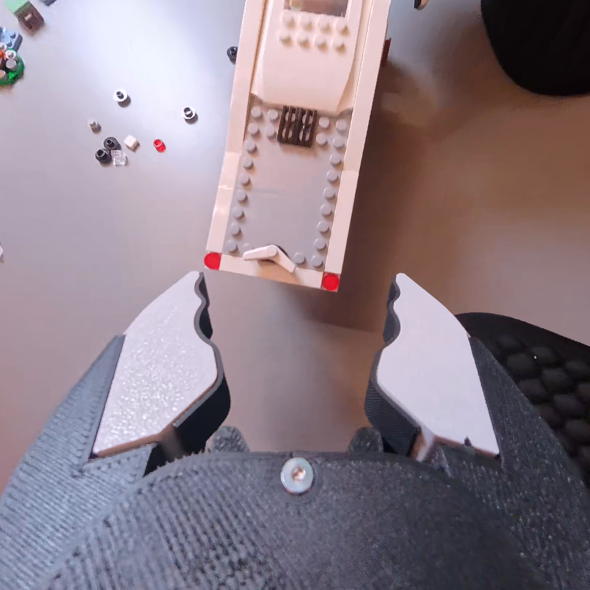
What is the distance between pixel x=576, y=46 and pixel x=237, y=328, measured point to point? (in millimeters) 321 millimetres
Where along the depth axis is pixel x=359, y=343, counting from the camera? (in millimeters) 190 millimetres
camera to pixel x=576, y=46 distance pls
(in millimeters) 191 millimetres
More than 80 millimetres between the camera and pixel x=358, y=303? Yes
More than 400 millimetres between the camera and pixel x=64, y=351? No
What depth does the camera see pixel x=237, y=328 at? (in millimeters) 194 millimetres
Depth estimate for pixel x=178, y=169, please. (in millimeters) 209 millimetres
